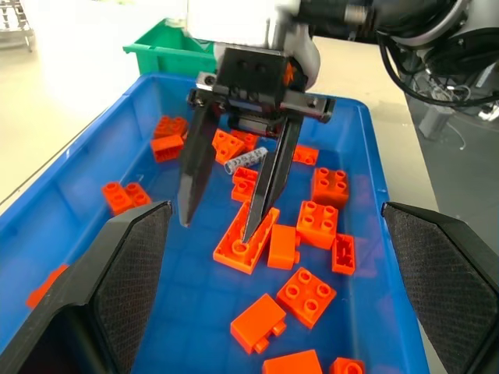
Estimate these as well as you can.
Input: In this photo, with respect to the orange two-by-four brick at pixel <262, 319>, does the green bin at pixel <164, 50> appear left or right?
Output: Left.
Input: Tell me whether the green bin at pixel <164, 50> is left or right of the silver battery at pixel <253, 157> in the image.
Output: Left.
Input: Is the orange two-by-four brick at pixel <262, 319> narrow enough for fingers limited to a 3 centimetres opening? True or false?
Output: True.
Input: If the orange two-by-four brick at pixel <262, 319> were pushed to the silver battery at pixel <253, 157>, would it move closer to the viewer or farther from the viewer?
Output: Farther.
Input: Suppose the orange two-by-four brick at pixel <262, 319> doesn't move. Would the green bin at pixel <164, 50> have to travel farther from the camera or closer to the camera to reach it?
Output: Closer.
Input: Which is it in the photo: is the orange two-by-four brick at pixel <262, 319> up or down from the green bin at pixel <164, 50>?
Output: Down.
